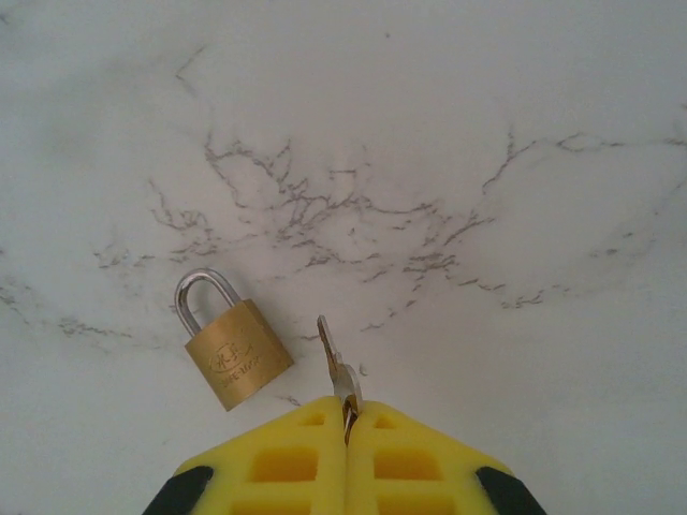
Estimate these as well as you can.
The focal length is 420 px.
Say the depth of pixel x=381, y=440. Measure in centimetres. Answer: The depth of pixel x=381, y=440 is 7.3 centimetres.
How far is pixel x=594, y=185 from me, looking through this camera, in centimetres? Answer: Pixel x=594, y=185 lies at roughly 11.1 centimetres from the camera.
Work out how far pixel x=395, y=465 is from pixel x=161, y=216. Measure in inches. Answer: Measured in 3D, the distance from pixel x=395, y=465 to pixel x=161, y=216 is 4.4 inches.
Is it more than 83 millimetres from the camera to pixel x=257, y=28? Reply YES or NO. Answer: YES
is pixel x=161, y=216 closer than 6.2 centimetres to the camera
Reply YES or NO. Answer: NO
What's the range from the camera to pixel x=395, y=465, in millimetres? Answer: The distance from the camera to pixel x=395, y=465 is 72 millimetres.
